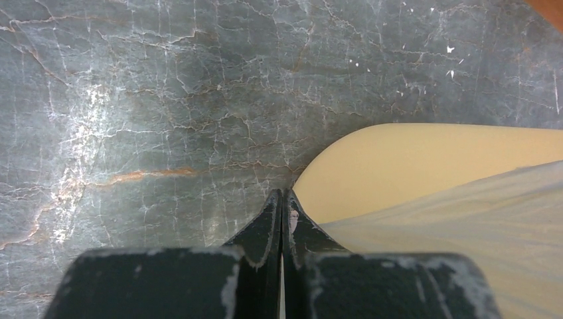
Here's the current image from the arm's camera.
Q1. How far does the camera sit from point (168, 102)? Round it. Tell me briefly.
A1. The camera sees point (168, 102) at a depth of 19 centimeters.

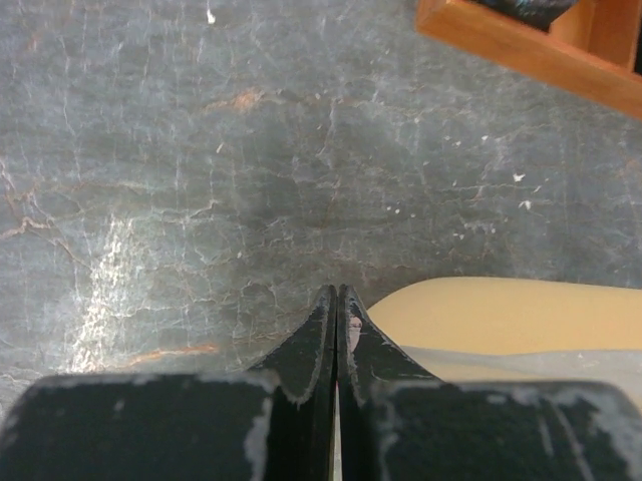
Q2. How far does the camera sit from point (133, 427)? Round it. Tell me briefly.
A2. The camera sees point (133, 427) at a depth of 3 centimeters.

